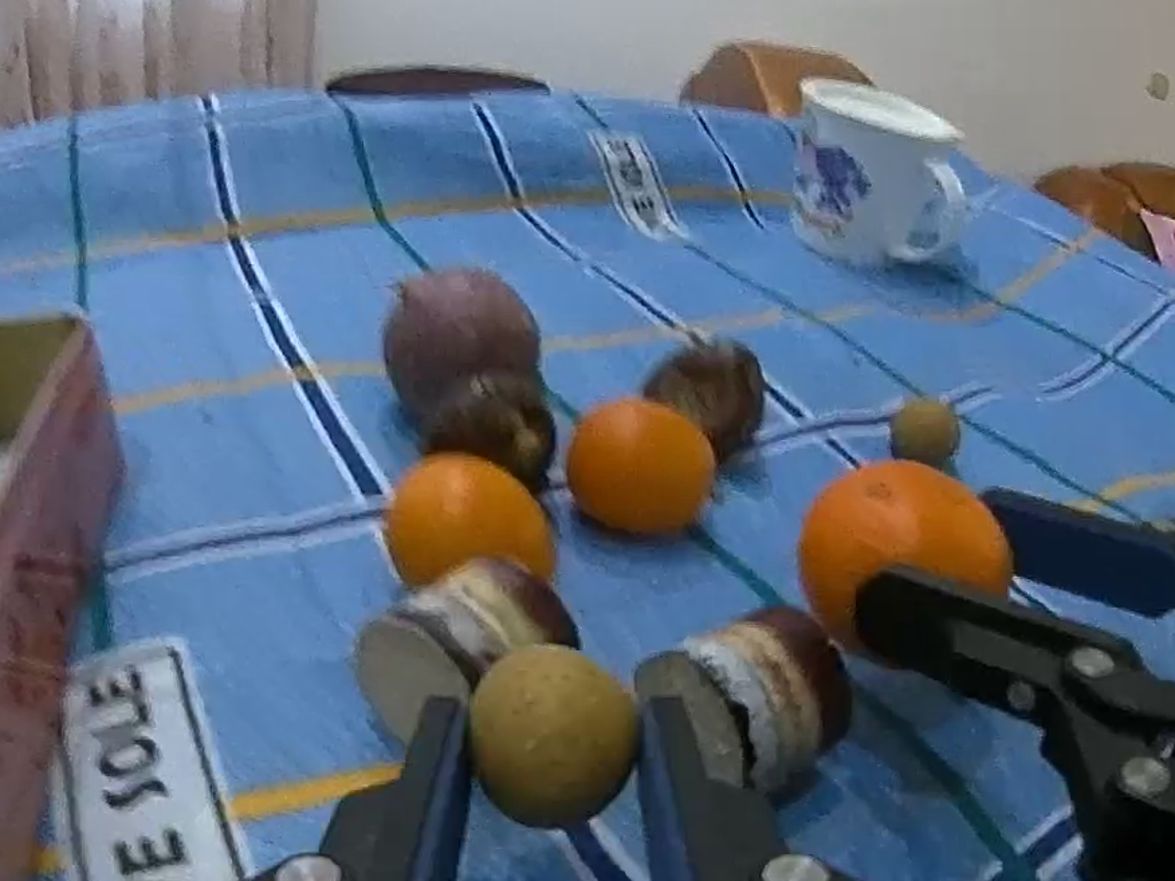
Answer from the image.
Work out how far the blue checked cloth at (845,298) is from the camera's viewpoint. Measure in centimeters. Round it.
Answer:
39 cm
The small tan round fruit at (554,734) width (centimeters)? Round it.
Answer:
2 cm
